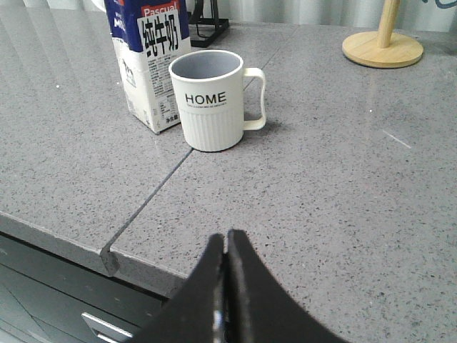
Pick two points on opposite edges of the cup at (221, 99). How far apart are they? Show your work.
Physical size ≈ 11.6 cm
Opposite edges: (210, 50), (233, 146)
Apparent size = √((233 − 210)² + (146 − 50)²) = 99 px
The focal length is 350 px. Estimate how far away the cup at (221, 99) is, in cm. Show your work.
Distance from the camera = focal length × physical size ÷ apparent size = 350 × 11.6 ÷ 99 = 41.0 cm
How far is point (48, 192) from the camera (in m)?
0.392
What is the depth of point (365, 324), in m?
0.254
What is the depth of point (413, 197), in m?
0.343
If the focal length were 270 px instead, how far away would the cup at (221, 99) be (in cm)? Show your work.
Distance from the camera = focal length × physical size ÷ apparent size = 270 × 11.6 ÷ 99 = 31.6 cm
